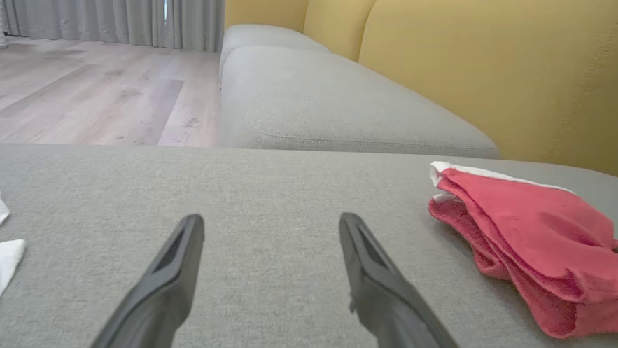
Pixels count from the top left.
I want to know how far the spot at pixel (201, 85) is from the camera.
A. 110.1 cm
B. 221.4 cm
B
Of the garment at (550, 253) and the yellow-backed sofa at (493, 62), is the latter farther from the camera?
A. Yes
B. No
A
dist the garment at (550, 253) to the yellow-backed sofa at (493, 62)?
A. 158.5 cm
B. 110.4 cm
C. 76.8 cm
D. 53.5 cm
C
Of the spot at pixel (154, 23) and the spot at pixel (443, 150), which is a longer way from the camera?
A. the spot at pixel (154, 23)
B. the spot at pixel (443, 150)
A
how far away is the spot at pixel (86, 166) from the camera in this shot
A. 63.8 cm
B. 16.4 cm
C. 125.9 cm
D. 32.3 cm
D
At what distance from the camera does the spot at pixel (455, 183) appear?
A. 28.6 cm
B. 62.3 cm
A
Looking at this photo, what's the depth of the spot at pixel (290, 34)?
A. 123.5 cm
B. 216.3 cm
B
